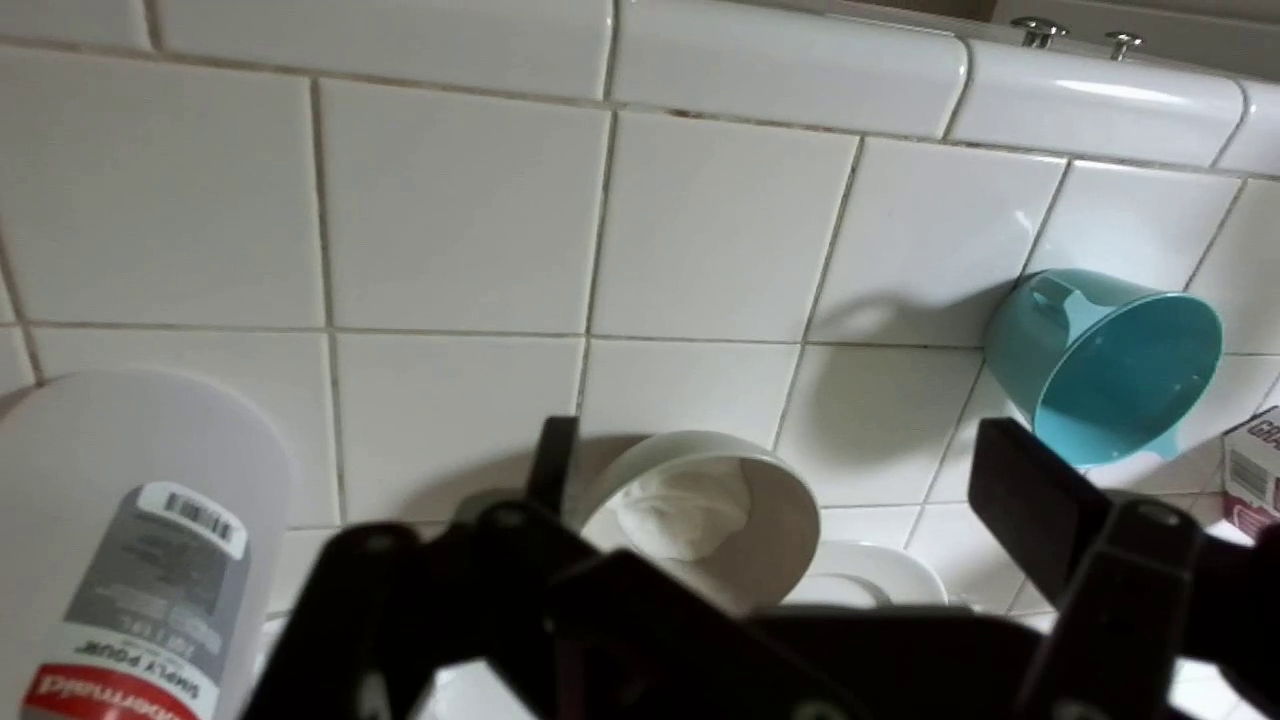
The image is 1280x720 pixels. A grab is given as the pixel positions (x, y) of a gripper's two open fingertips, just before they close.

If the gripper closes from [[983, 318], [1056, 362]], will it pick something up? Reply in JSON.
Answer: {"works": true}

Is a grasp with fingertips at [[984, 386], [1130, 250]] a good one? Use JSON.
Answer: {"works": true}

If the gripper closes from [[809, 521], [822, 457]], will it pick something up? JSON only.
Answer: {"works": false, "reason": "slips"}

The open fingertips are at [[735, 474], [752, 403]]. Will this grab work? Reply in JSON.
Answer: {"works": true}

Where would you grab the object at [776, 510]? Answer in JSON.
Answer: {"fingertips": [[739, 520], [824, 529]]}

